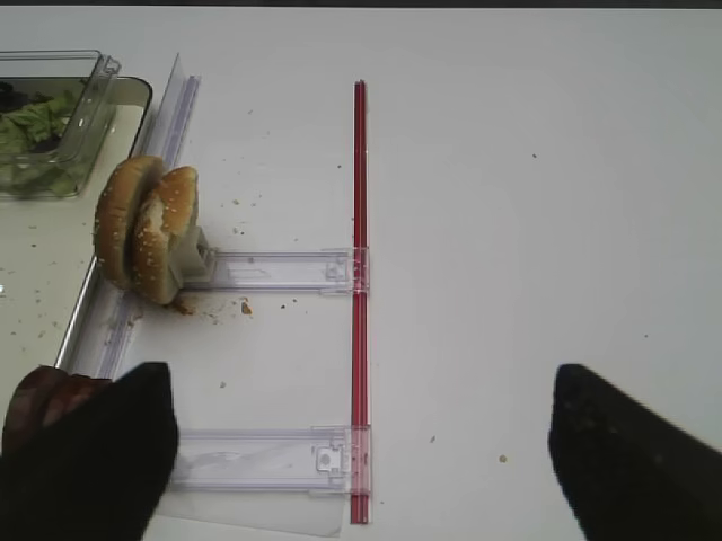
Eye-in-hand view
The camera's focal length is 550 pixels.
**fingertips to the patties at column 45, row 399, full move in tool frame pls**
157 mm left, then 94 mm down, then 131 mm forward

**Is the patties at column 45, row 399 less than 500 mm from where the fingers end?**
yes

